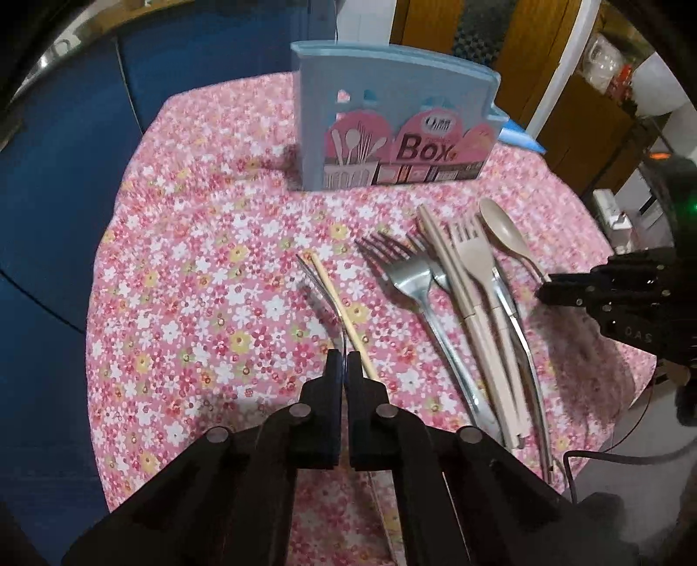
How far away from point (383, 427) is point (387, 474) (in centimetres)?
7.0

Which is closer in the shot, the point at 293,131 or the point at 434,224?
the point at 434,224

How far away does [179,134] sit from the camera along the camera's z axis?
23.4 centimetres

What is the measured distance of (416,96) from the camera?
0.468 feet

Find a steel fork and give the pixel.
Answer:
[337, 311]

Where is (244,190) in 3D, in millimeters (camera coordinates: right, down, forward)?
(-85, -82, 200)

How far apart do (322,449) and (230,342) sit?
97 mm

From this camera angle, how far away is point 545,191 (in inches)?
9.89

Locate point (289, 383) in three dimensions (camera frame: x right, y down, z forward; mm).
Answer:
(-31, 50, 134)

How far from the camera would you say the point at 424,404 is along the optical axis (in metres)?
0.134

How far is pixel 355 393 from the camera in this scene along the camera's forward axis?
89mm

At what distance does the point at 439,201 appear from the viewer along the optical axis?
20.8 cm

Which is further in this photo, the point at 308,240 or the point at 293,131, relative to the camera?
the point at 293,131

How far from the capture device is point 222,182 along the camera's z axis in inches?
7.97

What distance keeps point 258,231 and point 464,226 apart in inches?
6.24

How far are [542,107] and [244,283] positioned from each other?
1674 millimetres

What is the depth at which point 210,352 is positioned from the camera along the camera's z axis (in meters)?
0.135

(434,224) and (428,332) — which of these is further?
(434,224)
